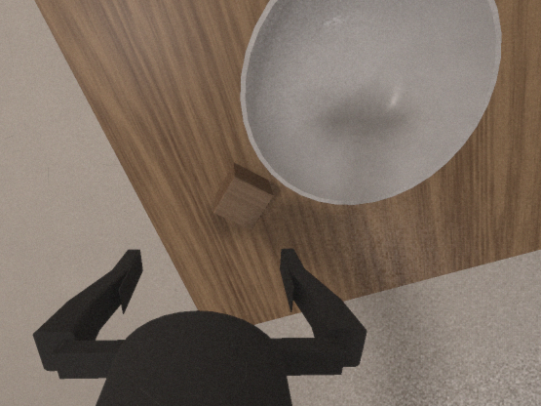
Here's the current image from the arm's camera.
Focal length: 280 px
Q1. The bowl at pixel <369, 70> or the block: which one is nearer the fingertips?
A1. The block sits closer.

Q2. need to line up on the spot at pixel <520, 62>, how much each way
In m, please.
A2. 0.237 metres right and 0.104 metres up in the end effector's frame.

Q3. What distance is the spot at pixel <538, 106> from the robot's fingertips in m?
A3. Distance is 0.294 metres.

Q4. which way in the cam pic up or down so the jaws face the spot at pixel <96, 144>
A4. It has to go up to point at the spot at pixel <96, 144>.

